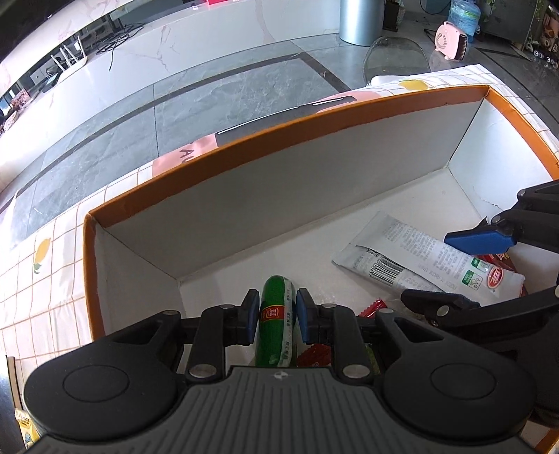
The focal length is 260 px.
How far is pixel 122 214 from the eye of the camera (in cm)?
11.8

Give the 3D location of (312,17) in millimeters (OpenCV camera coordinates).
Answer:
(177, -1220, 1085)

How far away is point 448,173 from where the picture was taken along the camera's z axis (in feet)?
0.763

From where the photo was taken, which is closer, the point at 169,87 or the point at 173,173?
the point at 173,173

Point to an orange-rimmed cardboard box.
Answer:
(286,125)

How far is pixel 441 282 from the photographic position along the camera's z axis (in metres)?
0.146

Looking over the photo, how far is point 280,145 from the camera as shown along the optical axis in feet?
0.419

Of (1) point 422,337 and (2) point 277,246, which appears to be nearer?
(1) point 422,337

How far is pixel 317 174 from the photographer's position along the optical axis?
0.532 ft

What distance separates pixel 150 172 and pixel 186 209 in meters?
0.169

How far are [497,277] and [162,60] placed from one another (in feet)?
4.872

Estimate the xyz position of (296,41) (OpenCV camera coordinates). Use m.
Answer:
(0.085, -1.076, 1.165)

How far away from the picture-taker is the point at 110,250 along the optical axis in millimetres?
119

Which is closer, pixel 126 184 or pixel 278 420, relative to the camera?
pixel 278 420

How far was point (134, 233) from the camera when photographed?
0.134 meters

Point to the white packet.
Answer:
(412, 265)

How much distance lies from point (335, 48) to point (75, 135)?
1493mm

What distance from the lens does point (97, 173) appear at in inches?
34.26

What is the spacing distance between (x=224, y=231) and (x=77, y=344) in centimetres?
20.3

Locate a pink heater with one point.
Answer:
(450,38)

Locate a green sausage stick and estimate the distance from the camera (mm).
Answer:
[274, 314], 131 mm
